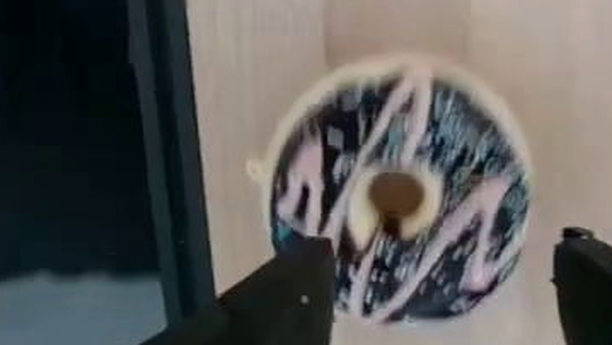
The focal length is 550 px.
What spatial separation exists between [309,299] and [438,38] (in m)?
0.10

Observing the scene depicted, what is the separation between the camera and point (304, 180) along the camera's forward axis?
0.15m

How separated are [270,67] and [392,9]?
0.04m

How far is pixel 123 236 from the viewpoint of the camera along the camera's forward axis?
0.664 feet

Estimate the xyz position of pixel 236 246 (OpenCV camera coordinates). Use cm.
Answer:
(-2.3, 2.5, 19.3)

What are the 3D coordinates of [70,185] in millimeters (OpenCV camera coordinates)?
(-79, 4, 203)

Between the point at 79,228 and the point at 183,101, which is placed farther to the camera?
the point at 79,228

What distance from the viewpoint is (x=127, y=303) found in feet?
0.69

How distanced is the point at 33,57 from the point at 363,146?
4.62 inches

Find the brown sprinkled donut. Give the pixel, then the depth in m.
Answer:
(398, 192), 0.151 m

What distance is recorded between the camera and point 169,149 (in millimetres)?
190

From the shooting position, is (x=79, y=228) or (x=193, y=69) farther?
(x=79, y=228)

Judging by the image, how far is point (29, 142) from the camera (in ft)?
0.67

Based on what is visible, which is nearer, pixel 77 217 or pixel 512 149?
pixel 512 149

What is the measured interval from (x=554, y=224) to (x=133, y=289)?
0.481ft

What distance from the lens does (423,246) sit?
153mm

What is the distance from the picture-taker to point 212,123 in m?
0.18

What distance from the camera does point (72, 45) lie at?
0.621ft
